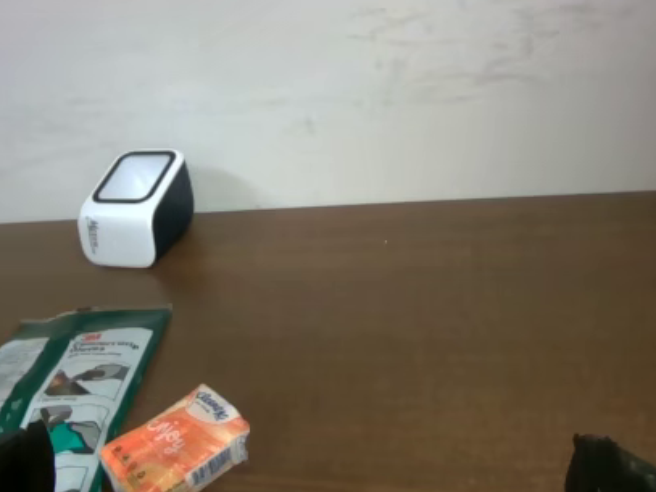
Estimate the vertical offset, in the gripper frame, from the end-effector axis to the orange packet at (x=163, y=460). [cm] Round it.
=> Move 14 centimetres down.
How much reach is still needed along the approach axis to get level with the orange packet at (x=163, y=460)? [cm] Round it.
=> About 14 centimetres along the axis.
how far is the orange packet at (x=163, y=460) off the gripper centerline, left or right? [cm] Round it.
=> From here, 7 centimetres to the left.
